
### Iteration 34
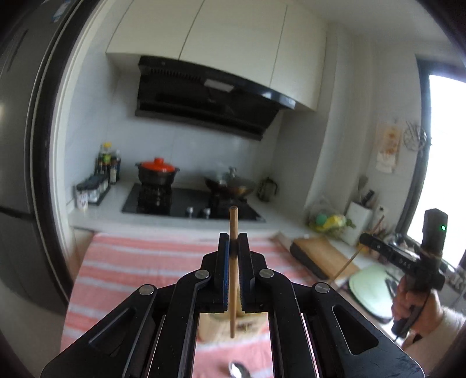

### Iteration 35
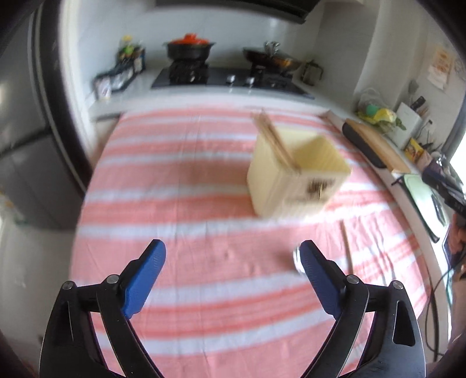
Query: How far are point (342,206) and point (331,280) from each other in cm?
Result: 37.8 cm
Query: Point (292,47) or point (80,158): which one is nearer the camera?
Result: point (80,158)
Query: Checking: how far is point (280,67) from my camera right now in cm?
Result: 68.1 cm
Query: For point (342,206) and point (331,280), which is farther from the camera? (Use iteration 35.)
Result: point (342,206)
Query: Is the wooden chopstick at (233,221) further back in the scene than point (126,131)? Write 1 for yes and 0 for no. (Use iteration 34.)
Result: 0
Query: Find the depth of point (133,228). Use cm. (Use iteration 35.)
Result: 27.5 cm
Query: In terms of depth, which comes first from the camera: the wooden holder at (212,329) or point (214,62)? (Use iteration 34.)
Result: the wooden holder at (212,329)
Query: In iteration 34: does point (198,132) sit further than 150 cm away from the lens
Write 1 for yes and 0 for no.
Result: 0
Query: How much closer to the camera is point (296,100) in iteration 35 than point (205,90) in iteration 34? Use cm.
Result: 23.9 cm
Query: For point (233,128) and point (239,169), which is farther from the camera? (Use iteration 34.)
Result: point (239,169)
